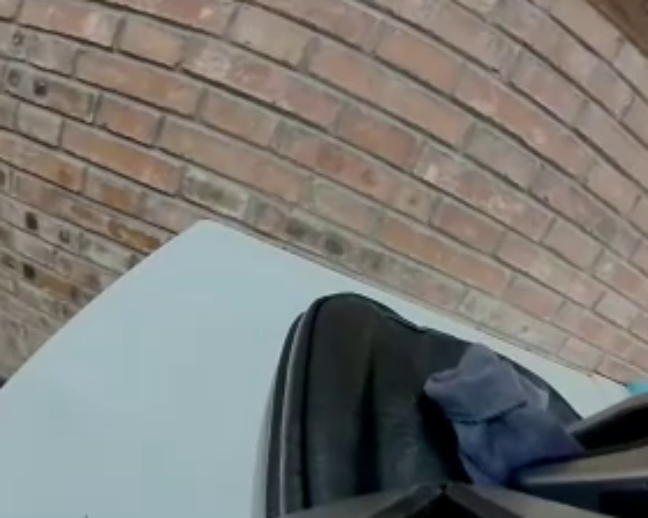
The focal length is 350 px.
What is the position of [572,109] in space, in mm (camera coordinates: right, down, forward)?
(343, -237, 416)

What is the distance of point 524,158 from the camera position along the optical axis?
17.98 inches

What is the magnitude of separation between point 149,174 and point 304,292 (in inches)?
12.40

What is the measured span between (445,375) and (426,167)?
14.60 inches

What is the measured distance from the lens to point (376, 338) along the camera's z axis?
22.8cm

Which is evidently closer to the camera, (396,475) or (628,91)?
(396,475)

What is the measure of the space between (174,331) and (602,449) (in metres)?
0.36

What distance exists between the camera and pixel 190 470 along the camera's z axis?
0.736 feet

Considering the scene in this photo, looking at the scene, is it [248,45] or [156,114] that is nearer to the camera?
[248,45]

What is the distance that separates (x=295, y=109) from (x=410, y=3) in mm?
208

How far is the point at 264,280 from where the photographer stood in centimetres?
47.3

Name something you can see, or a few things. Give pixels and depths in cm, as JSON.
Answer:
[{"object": "backpack", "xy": [355, 422], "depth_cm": 15.6}, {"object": "cloth", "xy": [496, 405], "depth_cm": 15.5}]

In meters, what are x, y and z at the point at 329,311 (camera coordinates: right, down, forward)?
(0.003, 0.034, 0.229)

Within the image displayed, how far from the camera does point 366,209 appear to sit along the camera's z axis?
52.5cm

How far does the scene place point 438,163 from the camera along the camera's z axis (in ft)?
1.58

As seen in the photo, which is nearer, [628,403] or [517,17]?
[628,403]

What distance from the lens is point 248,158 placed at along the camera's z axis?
0.53m

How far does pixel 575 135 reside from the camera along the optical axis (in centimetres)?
42.8
